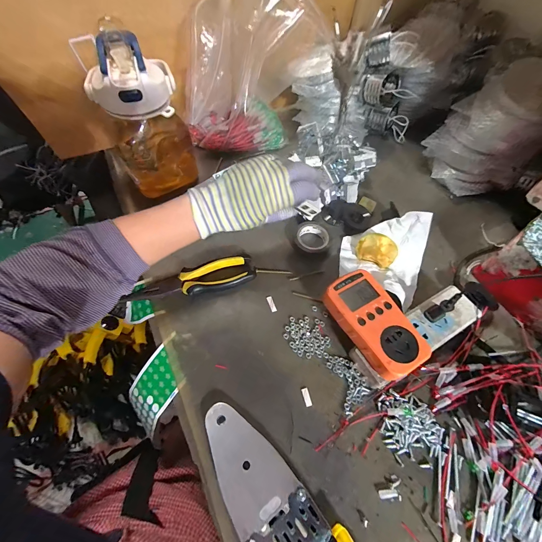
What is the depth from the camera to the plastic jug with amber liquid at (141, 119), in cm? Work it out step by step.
Opposite edges: (102, 19), (191, 186)
Real size across the view ≈ 30.1 cm
Size in pixels = √((191 − 102)² + (186 − 19)²) = 189 px
Focal length ≈ 260 px
Depth = focal length × real size ÷ size in pixels = 260 × 30.1 ÷ 189 = 41.4 cm
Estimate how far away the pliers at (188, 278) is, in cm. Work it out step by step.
Opposite edges: (121, 300), (254, 266)
Real size across the view ≈ 19.7 cm
Size in pixels = √((254 − 121)² + (300 − 266)²) = 137 px
Depth = focal length × real size ÷ size in pixels = 260 × 19.7 ÷ 137 = 37.4 cm
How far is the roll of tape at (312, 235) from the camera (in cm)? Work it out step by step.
Opposite edges: (294, 239), (329, 239)
Real size across the view ≈ 5.9 cm
Size in pixels = 329 − 294 = 35 px
Depth = focal length × real size ÷ size in pixels = 260 × 5.9 ÷ 35 = 43.8 cm
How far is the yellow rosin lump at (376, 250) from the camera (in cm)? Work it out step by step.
Opposite edges: (357, 242), (396, 257)
Real size across the view ≈ 6.4 cm
Size in pixels = √((396 − 357)² + (257 − 242)²) = 42 px
Depth = focal length × real size ÷ size in pixels = 260 × 6.4 ÷ 42 = 39.6 cm
